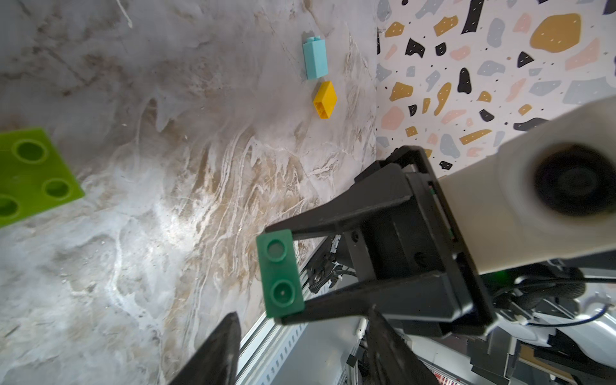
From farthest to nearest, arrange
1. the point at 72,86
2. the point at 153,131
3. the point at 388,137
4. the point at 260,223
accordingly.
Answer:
1. the point at 388,137
2. the point at 260,223
3. the point at 153,131
4. the point at 72,86

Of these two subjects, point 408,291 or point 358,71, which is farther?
point 358,71

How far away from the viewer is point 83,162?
0.131 metres

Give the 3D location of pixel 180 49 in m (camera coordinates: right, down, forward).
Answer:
(-0.094, -0.107, 0.164)

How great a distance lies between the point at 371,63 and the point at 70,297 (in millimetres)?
556

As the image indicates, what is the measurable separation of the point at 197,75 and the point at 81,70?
7.1 cm

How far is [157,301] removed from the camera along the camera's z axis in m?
0.179

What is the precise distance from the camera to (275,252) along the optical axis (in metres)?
0.091

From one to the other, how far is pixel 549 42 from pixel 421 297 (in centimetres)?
58.7

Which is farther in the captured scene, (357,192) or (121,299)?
(121,299)

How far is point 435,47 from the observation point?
47.6 centimetres

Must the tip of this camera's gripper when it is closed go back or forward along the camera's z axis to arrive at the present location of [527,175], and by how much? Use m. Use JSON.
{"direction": "back", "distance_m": 0.018}

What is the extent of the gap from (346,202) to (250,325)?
0.242m

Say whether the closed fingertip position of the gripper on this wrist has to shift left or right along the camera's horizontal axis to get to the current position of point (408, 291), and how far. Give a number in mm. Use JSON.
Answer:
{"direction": "right", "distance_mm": 48}

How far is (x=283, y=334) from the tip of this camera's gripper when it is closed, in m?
0.291

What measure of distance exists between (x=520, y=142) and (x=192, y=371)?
0.129 m

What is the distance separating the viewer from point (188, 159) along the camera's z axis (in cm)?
18.2

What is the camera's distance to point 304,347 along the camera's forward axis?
41.8 cm

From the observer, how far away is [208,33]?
0.179m

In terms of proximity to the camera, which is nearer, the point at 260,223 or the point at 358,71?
the point at 260,223

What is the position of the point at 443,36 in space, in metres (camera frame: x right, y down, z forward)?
(0.297, -0.328, 0.462)

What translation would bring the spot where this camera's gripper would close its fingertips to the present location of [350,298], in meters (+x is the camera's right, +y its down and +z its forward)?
(0.021, -0.009, 0.002)

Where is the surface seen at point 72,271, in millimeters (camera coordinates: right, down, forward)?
(-145, 41, 135)

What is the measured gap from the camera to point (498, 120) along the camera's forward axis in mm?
478

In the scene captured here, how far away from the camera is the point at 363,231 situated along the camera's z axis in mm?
151

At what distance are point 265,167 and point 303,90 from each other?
117 mm

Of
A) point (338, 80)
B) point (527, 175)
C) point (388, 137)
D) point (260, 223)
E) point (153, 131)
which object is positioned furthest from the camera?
point (388, 137)
